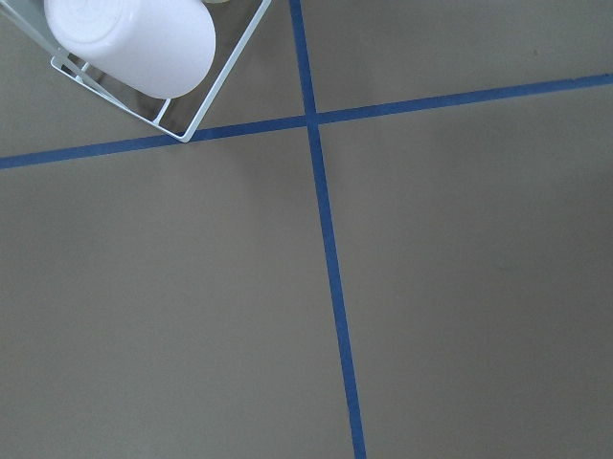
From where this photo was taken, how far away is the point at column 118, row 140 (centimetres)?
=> 39
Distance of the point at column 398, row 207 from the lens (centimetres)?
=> 39
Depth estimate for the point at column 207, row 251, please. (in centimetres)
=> 39
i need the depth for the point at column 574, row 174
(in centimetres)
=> 39
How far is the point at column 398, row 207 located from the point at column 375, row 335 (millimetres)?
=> 112
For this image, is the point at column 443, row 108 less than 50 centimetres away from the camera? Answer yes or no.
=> yes
